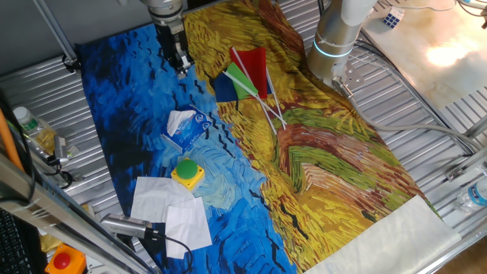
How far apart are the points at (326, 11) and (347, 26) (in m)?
0.074
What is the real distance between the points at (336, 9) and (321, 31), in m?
0.104
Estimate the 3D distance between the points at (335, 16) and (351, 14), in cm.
4.7
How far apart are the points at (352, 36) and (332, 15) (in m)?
0.097
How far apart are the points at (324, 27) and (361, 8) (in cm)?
12.7
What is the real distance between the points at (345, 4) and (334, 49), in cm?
17.5
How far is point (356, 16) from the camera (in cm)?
94.1
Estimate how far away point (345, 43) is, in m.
1.036
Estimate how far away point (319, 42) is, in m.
1.076
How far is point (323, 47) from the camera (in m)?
1.074
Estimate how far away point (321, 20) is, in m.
1.031
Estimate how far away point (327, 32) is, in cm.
102.0
